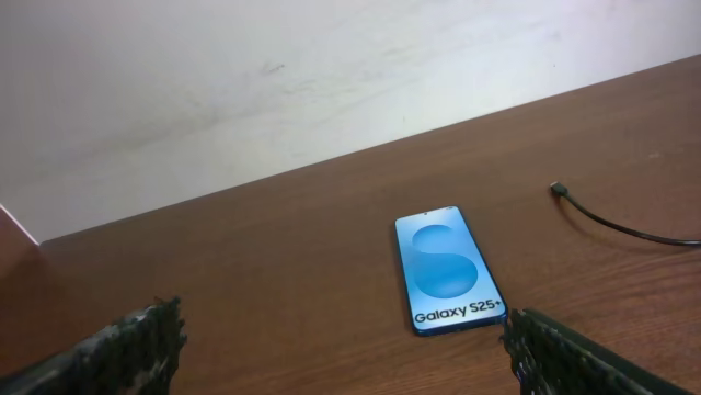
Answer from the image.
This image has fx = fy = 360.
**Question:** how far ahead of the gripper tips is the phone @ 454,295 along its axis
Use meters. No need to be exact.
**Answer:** 0.16 m or so.

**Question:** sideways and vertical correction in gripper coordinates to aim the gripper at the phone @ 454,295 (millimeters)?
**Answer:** Go 87 mm to the right and 132 mm down.

